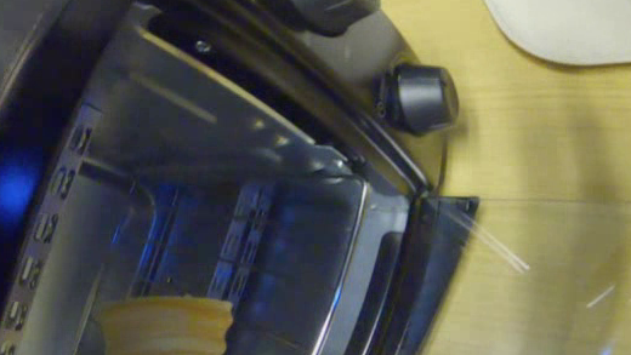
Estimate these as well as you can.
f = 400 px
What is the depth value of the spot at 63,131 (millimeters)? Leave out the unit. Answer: 67
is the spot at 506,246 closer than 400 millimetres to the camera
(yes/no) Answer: yes
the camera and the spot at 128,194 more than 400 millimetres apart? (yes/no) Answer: no
